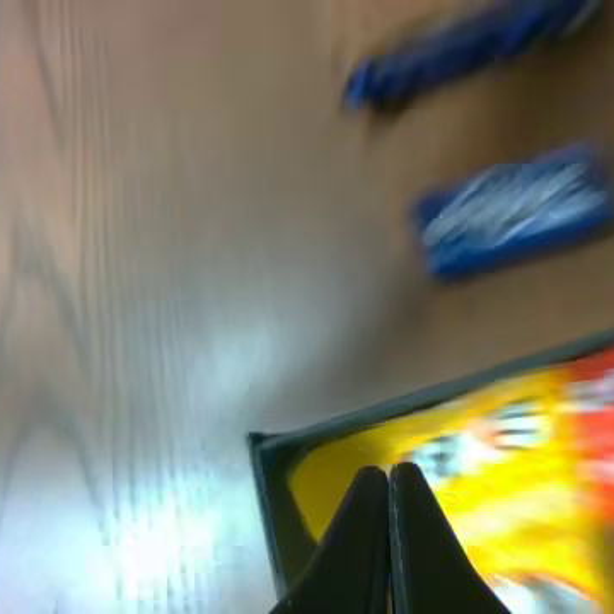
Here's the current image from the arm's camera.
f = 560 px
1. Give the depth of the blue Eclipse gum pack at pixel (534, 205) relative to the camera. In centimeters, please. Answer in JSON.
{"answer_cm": 24.0}
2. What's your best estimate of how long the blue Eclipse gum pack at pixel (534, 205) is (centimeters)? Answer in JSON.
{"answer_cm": 8.6}
